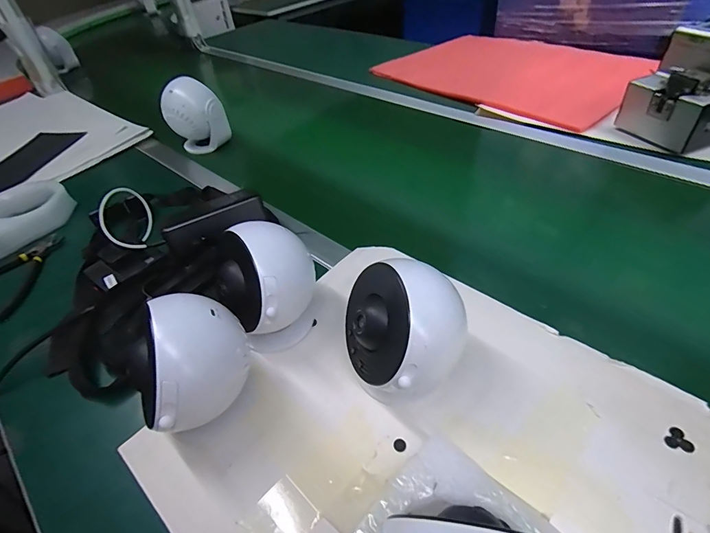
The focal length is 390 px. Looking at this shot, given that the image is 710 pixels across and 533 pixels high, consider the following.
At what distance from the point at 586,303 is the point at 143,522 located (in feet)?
3.859

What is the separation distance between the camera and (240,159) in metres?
0.764

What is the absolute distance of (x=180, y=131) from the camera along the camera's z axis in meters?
0.741

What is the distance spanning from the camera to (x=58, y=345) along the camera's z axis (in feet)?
1.401

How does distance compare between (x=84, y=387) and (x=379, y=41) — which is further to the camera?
(x=379, y=41)

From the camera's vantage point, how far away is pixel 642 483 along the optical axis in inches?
11.36

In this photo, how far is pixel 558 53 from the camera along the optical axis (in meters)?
0.984

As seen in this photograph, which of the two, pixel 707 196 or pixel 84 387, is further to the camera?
pixel 707 196

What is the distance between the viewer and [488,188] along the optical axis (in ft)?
3.909

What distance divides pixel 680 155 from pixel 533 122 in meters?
0.240

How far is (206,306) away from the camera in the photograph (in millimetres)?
309

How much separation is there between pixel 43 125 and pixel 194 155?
450mm

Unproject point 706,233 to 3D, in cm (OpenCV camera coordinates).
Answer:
(84.6, -8.0, 92.9)

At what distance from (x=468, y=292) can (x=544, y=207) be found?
35.93 inches

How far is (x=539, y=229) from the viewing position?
118.5 centimetres

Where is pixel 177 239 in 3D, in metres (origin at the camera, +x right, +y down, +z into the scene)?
(-0.218, -0.033, 0.475)

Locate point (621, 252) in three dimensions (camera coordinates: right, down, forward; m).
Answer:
(0.740, -0.039, 1.071)

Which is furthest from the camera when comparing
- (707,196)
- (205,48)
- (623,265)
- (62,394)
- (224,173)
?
(205,48)

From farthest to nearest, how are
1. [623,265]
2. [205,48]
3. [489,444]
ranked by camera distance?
1. [205,48]
2. [623,265]
3. [489,444]

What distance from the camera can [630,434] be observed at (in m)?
0.312

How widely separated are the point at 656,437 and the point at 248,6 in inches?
86.87

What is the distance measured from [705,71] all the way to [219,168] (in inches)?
32.08

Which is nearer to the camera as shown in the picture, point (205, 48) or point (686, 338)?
point (686, 338)
